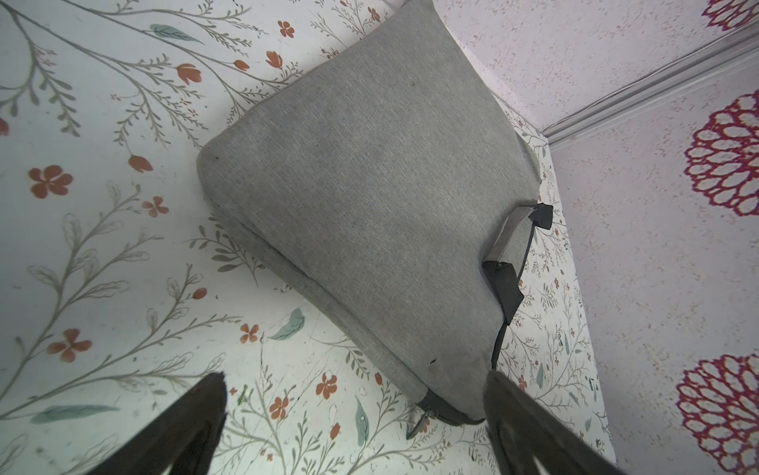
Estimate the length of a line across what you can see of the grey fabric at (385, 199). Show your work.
Physical size ≈ 26.6 cm
Edges: (303, 78), (491, 355)
Size in pixels = √((491 − 303)² + (355 − 78)²) = 335 px
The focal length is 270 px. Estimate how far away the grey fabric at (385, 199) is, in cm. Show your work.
Depth = focal length × physical size ÷ size in pixels = 270 × 26.6 ÷ 335 = 21.4 cm
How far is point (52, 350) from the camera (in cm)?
12.0
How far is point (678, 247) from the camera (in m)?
0.470
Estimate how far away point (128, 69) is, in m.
0.162
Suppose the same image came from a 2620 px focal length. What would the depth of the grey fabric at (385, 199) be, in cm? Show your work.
Depth = focal length × physical size ÷ size in pixels = 2620 × 26.6 ÷ 335 = 208.0 cm
